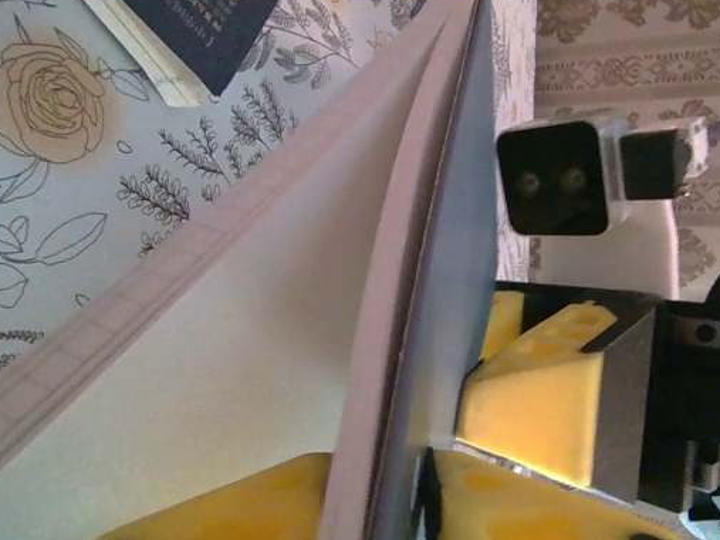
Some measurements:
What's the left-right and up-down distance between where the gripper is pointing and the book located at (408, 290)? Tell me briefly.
Jog 0.4 centimeters right and 3.6 centimeters up.
